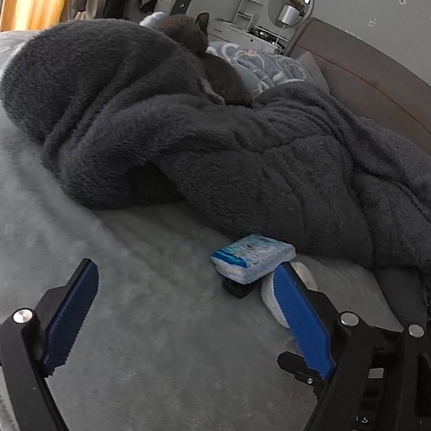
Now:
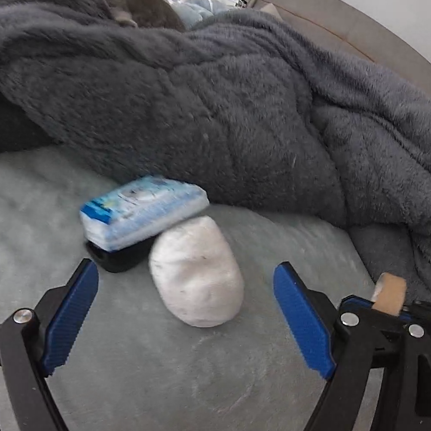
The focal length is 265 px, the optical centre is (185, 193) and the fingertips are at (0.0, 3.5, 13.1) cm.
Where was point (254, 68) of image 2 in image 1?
[316, 149]
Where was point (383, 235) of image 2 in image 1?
[400, 275]
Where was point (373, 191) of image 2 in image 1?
[393, 242]
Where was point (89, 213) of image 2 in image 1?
[225, 260]
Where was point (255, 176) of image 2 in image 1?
[316, 234]
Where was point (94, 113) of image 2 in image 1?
[231, 194]
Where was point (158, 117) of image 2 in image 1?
[263, 195]
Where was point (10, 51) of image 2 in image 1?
[180, 145]
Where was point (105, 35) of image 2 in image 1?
[230, 130]
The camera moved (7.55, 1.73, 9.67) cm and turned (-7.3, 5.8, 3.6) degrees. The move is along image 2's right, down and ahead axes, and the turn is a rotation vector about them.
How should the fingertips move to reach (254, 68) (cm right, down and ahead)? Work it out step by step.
Same point in image 1: (316, 149)
Lens distortion: too large to triangulate
Estimated depth: about 25.9 cm
Right of the camera: about 7.6 cm
Down from the camera: about -13.6 cm
From the fingertips = (right, down, depth) - fingertips = (7.6, -13.6, 25.9) - (0.0, 3.5, 13.1) = (7.6, -17.1, 12.8) cm
Between the fingers? no
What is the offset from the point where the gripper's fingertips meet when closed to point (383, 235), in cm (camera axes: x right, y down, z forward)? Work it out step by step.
Same point in image 1: (400, 275)
Lens distortion: too large to triangulate
Estimated depth: about 25.0 cm
Right of the camera: about 24.0 cm
Down from the camera: about 5.1 cm
From the fingertips = (right, down, depth) - fingertips = (24.0, 5.1, 25.0) - (0.0, 3.5, 13.1) = (24.0, 1.6, 11.9) cm
Between the fingers? no
